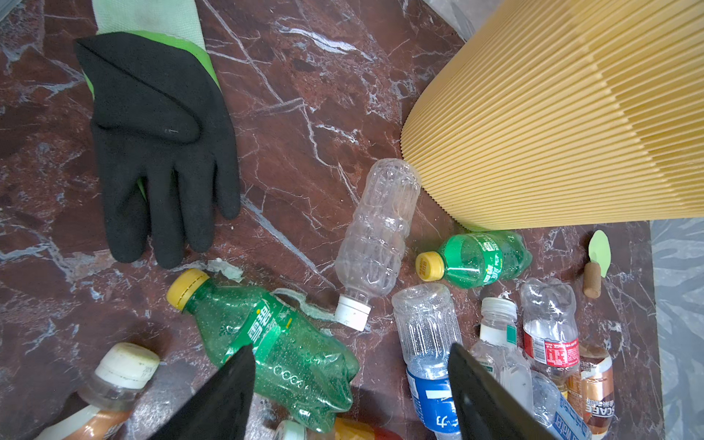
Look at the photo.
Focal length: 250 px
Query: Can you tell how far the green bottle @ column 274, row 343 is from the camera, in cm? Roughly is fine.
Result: 18 centimetres
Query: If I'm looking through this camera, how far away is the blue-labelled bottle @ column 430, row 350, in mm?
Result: 239 millimetres
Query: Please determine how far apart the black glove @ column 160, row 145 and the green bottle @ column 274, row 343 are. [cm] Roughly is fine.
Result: 18 centimetres
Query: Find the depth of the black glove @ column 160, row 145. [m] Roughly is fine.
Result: 0.20 metres
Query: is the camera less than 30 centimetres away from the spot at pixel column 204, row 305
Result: yes
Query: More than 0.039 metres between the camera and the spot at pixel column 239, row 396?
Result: yes
